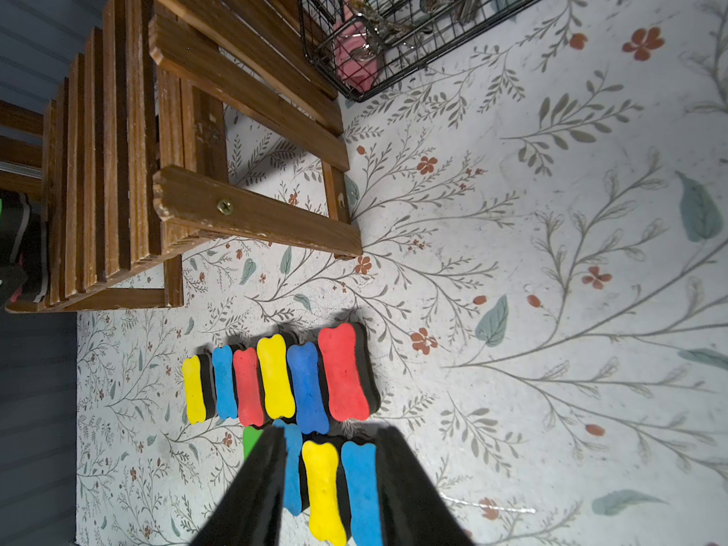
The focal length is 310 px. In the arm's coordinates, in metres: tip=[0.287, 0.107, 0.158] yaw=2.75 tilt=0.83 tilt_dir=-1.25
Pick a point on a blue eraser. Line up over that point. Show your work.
Blue eraser: at (302, 357)
Spot straight below the gripper: (458, 368)
Offset right in the image ≈ -0.126 m
Offset up in the image ≈ -0.001 m
Image right, in the arm's axes = (cos(yaw), sin(yaw)) = (cos(2.75), sin(2.75)) = (-0.924, 0.382)
Image up, in the arm's axes = (-sin(yaw), cos(yaw)) = (-0.382, -0.924)
Move = offset right · image right + offset up · image up = -0.126 · (-0.924, 0.382) + (-0.001) · (-0.382, -0.924) = (0.117, -0.047) m
Goal = tip + move = (0.287, 0.107) + (0.117, -0.047) = (0.404, 0.060) m
Length of the move = √(0.117² + (-0.047)²) = 0.126 m
Lined up to begin with (within 0.02 m)? 0.126 ≥ 0.02, so no
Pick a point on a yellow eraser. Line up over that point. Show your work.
Yellow eraser: at (272, 346)
Spot straight below the gripper: (458, 368)
Offset right in the image ≈ -0.166 m
Offset up in the image ≈ 0.005 m
Image right, in the arm's axes = (cos(yaw), sin(yaw)) = (cos(2.75), sin(2.75)) = (-0.924, 0.382)
Image up, in the arm's axes = (-sin(yaw), cos(yaw)) = (-0.382, -0.924)
Move = offset right · image right + offset up · image up = -0.166 · (-0.924, 0.382) + 0.005 · (-0.382, -0.924) = (0.151, -0.068) m
Goal = tip + move = (0.287, 0.107) + (0.151, -0.068) = (0.438, 0.039) m
Length of the move = √(0.151² + (-0.068)²) = 0.166 m
Lined up to begin with (within 0.02 m)? 0.166 ≥ 0.02, so no
